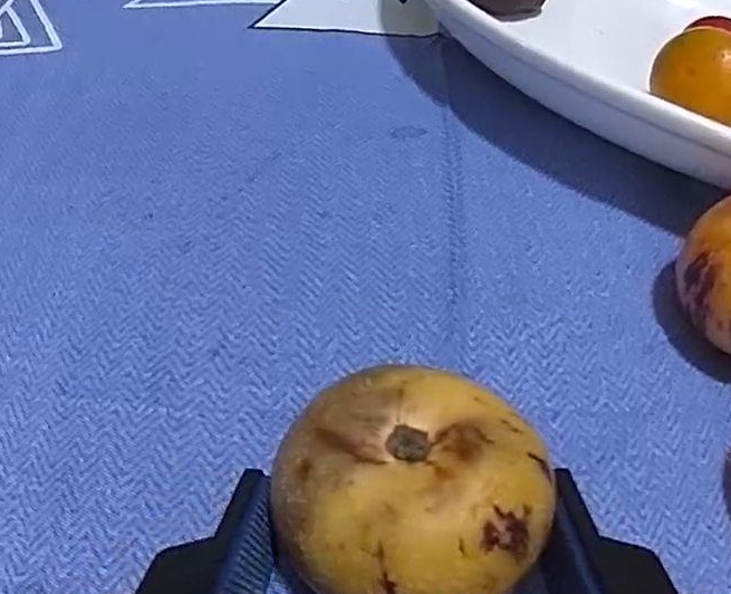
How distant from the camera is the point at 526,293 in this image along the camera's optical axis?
0.546ft

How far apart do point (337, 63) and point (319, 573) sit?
183mm

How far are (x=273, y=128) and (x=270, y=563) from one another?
13.3 centimetres

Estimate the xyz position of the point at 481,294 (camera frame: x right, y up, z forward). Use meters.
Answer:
(0.028, 0.001, 0.165)

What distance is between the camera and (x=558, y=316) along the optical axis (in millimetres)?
162

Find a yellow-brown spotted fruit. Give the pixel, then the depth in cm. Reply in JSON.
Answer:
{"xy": [414, 499], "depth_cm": 9.1}

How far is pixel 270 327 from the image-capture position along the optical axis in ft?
0.509

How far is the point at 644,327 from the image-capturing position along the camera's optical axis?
16.2cm

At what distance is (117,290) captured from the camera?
0.159 metres

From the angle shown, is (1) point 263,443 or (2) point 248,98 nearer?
(1) point 263,443

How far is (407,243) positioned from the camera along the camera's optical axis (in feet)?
0.572

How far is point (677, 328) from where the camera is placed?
0.162 m

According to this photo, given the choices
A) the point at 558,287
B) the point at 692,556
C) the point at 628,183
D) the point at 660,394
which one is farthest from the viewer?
the point at 628,183

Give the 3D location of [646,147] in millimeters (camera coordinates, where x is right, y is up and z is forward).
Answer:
(78, 42, 178)

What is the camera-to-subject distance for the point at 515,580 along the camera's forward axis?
93 millimetres

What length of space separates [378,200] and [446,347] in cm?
5.1

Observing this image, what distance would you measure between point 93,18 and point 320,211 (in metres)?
0.153

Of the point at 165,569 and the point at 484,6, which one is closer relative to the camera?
the point at 165,569
